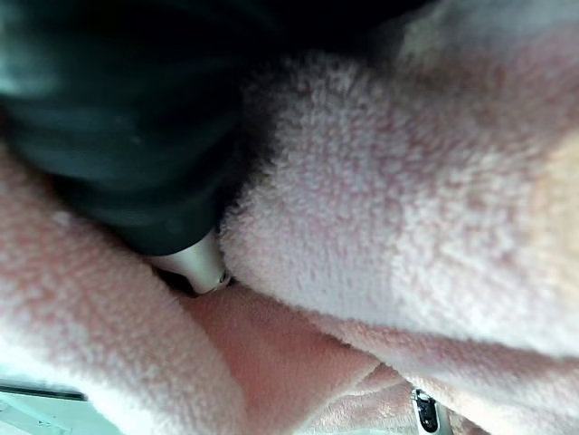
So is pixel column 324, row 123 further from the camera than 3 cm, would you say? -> Yep
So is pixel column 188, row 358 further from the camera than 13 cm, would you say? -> Nope
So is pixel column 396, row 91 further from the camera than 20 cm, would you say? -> Nope
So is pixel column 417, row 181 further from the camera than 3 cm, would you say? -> Yep
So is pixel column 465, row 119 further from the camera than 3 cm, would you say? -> Yep
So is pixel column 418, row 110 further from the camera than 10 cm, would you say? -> Nope
